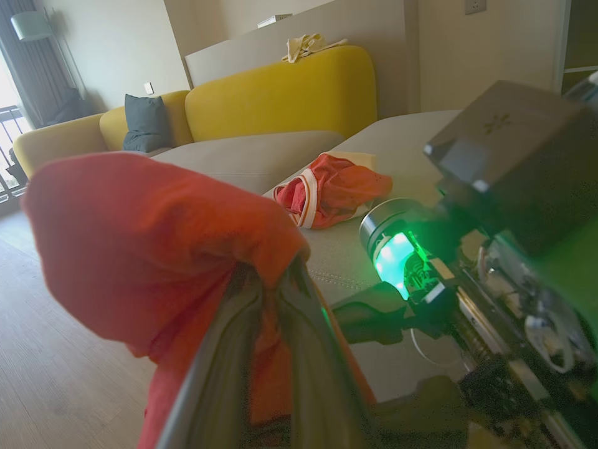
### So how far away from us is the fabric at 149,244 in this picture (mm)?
The camera sees the fabric at 149,244 at a depth of 82 millimeters.

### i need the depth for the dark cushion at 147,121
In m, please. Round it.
Along the camera's viewing axis, the dark cushion at 147,121 is 1.86 meters out.

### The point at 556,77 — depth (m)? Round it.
The distance between the lens and the point at 556,77 is 1.36 meters.

